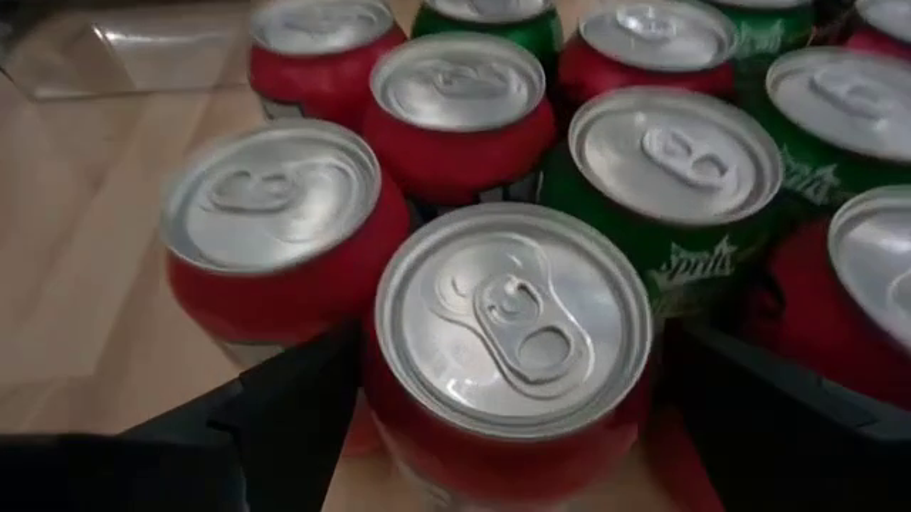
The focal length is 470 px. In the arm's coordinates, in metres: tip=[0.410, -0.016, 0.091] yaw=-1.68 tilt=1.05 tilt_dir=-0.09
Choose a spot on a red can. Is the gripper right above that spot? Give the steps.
Red can: at (508, 334)
Spot straight below the gripper: (505, 336)
Offset right in the image ≈ -0.001 m
Offset up in the image ≈ -0.011 m
Image right, in the arm's axes = (cos(yaw), sin(yaw)) = (cos(-1.68), sin(-1.68)) = (-0.109, -0.994)
Image up, in the arm's axes = (-sin(yaw), cos(yaw)) = (0.994, -0.109)
Move = offset right · image right + offset up · image up = -0.001 · (-0.109, -0.994) + (-0.011) · (0.994, -0.109) = (-0.011, 0.002) m
Target = tip + move = (0.410, -0.016) + (-0.011, 0.002) = (0.399, -0.014) m
Distance to move = √((-0.011)² + 0.002²) = 0.011 m
Lined up (within 0.02 m)? 0.011 < 0.02, so yes
